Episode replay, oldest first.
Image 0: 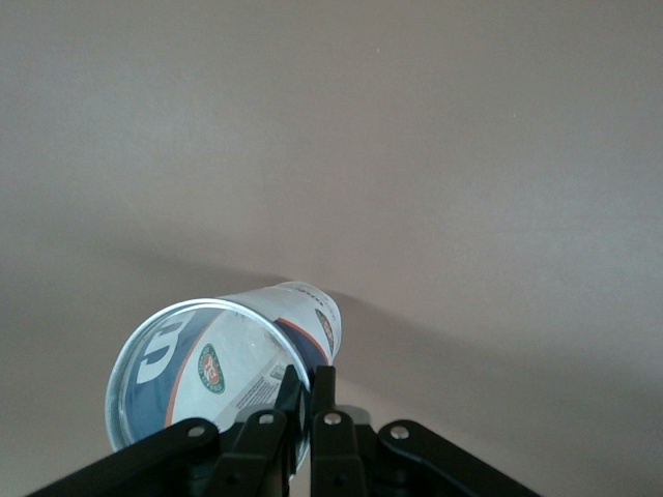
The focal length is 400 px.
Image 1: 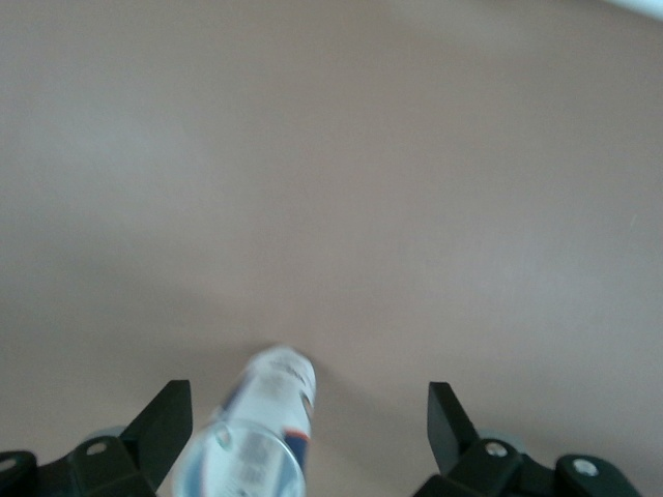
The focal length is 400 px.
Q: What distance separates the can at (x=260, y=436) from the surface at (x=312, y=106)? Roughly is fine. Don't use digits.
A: Thirty-four centimetres
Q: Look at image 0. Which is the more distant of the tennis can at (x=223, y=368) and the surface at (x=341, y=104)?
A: The surface at (x=341, y=104)
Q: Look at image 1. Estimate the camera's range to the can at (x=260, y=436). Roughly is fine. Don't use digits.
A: Twenty-five centimetres
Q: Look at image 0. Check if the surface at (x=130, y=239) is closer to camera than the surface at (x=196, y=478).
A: No
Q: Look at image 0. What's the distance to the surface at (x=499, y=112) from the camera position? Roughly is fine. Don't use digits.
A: Thirty-five centimetres
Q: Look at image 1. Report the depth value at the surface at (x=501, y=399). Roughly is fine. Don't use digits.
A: Forty-four centimetres
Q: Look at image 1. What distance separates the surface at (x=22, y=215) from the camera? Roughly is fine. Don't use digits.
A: Forty-four centimetres
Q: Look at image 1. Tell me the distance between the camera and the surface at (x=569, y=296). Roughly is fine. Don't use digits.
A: Forty-four centimetres
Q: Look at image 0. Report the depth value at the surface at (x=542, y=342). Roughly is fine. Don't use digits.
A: Thirty-six centimetres
